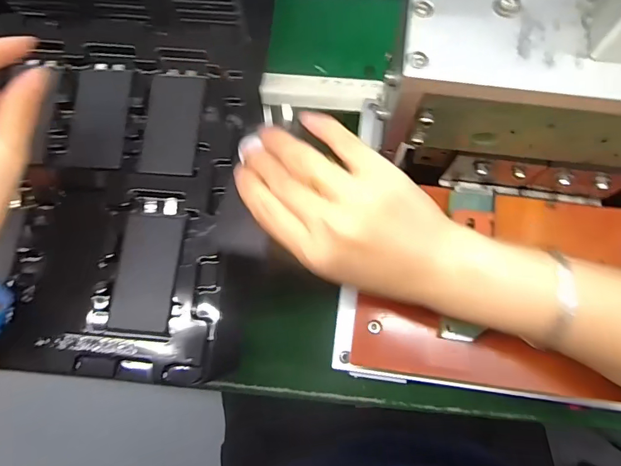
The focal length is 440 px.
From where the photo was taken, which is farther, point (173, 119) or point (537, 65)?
point (173, 119)

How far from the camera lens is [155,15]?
37.7 centimetres

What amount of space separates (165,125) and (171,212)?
0.070m

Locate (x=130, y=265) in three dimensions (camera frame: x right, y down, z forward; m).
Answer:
(-0.130, 0.023, 0.315)

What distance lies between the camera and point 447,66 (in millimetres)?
212

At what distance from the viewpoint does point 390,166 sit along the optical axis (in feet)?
0.751

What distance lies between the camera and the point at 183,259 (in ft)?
1.038

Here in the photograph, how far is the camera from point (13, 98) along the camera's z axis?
0.845 ft

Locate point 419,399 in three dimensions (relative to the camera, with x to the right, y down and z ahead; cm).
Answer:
(10.1, 15.4, 40.5)

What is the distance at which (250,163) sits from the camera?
10.35 inches

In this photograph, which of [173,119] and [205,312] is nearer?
[205,312]

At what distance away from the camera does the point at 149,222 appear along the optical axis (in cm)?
32.3

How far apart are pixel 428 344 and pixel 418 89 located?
186mm

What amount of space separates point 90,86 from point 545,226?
1.215 feet

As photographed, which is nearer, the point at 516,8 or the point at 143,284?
the point at 516,8

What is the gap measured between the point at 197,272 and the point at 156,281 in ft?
0.096

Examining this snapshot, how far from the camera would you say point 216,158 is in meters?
0.325

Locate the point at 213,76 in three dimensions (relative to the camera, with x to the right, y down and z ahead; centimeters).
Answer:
(-7.8, -12.5, 34.9)

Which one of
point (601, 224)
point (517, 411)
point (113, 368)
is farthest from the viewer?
point (517, 411)

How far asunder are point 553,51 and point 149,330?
29.1cm

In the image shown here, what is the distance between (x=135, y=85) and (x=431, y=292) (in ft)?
0.917

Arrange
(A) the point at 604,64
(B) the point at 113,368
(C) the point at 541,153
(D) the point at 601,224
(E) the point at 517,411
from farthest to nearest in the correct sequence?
(E) the point at 517,411 → (D) the point at 601,224 → (B) the point at 113,368 → (C) the point at 541,153 → (A) the point at 604,64

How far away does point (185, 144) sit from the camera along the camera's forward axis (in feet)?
1.099
